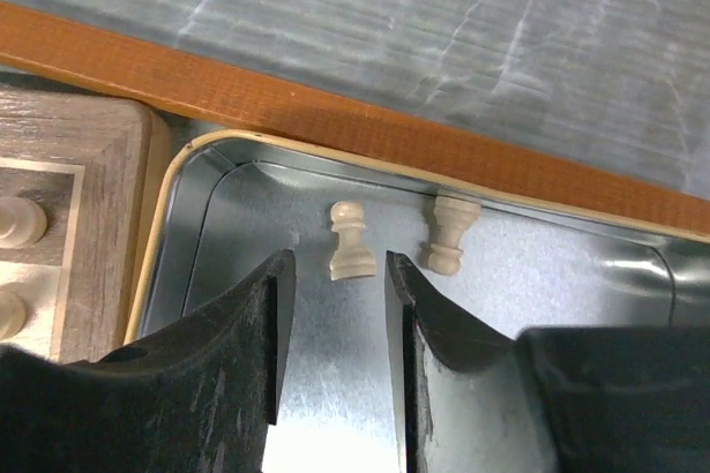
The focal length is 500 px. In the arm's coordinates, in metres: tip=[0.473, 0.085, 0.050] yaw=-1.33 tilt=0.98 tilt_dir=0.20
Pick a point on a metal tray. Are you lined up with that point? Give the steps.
Metal tray: at (565, 267)
Spot straight below the gripper: (337, 262)
Gap right in the image: about 0.087 m
Gap up in the image: about -0.002 m
Image right, in the arm's axes = (cos(yaw), sin(yaw)) = (cos(-1.33), sin(-1.33)) = (0.238, -0.971)
Image up, in the arm's axes = (-sin(yaw), cos(yaw)) = (0.971, 0.238)
Move = gap right * image right + gap up * image up = 0.087 * (0.238, -0.971) + (-0.002) * (0.971, 0.238) = (0.019, -0.085) m
New position = tip + move = (0.473, 0.085) + (0.019, -0.085) = (0.492, 0.000) m
Distance to move = sqrt(0.019^2 + (-0.085)^2) = 0.087 m
Lined up (within 0.02 m)? 0.087 >= 0.02, so no
